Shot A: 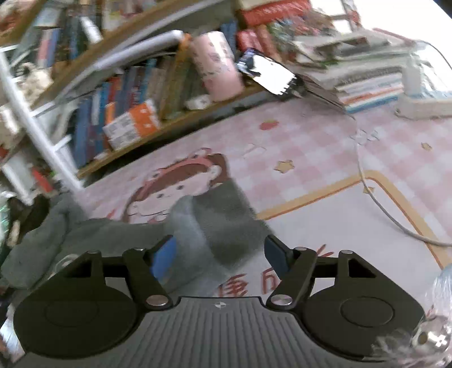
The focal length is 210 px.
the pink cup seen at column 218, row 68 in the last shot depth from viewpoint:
412 millimeters
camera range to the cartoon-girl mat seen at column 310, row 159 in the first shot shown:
245 millimeters
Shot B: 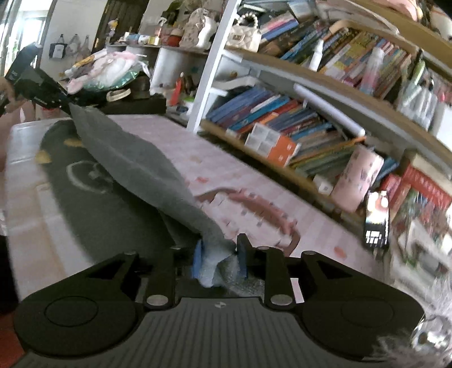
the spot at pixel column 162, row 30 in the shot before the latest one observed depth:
458 millimeters
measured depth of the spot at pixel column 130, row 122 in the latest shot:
635 millimeters
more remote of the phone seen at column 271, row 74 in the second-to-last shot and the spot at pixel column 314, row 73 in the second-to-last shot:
the phone seen at column 271, row 74 in the second-to-last shot
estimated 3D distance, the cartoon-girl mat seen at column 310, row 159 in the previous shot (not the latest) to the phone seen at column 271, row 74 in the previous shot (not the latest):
290 millimeters
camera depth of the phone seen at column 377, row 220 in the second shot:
422 millimeters
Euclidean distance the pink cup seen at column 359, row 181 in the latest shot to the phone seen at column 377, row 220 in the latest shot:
119 millimeters
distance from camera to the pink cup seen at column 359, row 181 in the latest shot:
434 millimeters
